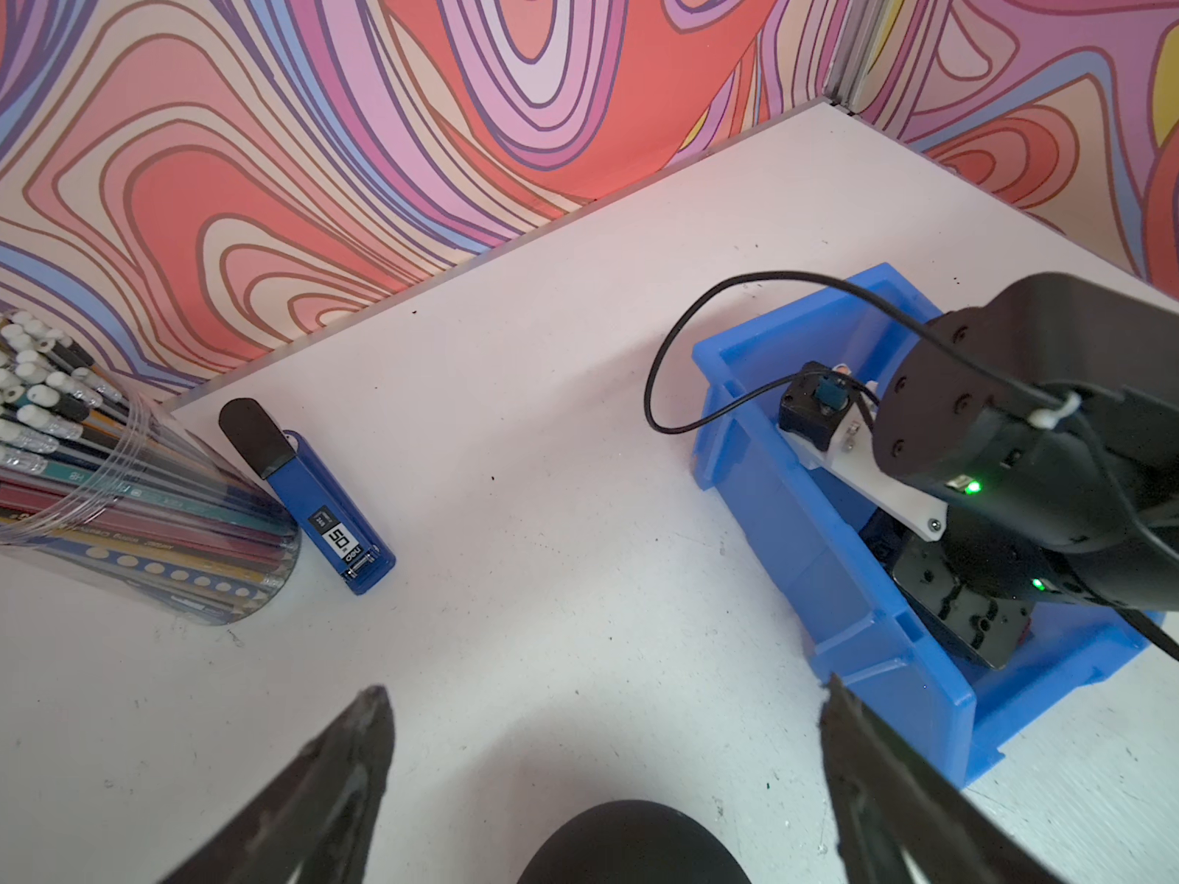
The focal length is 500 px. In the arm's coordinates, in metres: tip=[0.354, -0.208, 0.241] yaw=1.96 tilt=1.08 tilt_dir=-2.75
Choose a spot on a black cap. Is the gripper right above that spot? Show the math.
Black cap: pixel (261, 443)
Spot straight below the gripper: (600, 773)
Offset right in the picture ≈ -0.230 m
Offset up in the picture ≈ 0.174 m
Picture right, in the arm's axes = (cos(yaw), sin(yaw)) = (cos(1.96), sin(1.96)) = (-0.379, 0.925)
Picture up, in the arm's axes = (-sin(yaw), cos(yaw)) = (-0.925, -0.379)
Move = offset right × picture right + offset up × picture up = -0.230 × (-0.379, 0.925) + 0.174 × (-0.925, -0.379) = (-0.074, -0.279) m
Target = tip + move = (0.354, -0.208) + (-0.074, -0.279) = (0.280, -0.487) m
Length of the move = √((-0.074)² + (-0.279)²) = 0.289 m
Lined up (within 0.02 m)? 0.289 ≥ 0.02, so no
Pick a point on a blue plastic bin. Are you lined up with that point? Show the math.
Blue plastic bin: pixel (959, 707)
Spot straight below the gripper: (600, 773)
Offset right in the picture ≈ 0.145 m
Offset up in the picture ≈ 0.016 m
Picture right, in the arm's axes = (cos(yaw), sin(yaw)) = (cos(1.96), sin(1.96)) = (-0.379, 0.925)
Picture up, in the arm's axes = (-sin(yaw), cos(yaw)) = (-0.925, -0.379)
Move = offset right × picture right + offset up × picture up = 0.145 × (-0.379, 0.925) + 0.016 × (-0.925, -0.379) = (-0.070, 0.128) m
Target = tip + move = (0.354, -0.208) + (-0.070, 0.128) = (0.284, -0.080) m
Length of the move = √((-0.070)² + 0.128²) = 0.146 m
Lined up (within 0.02 m)? 0.146 ≥ 0.02, so no
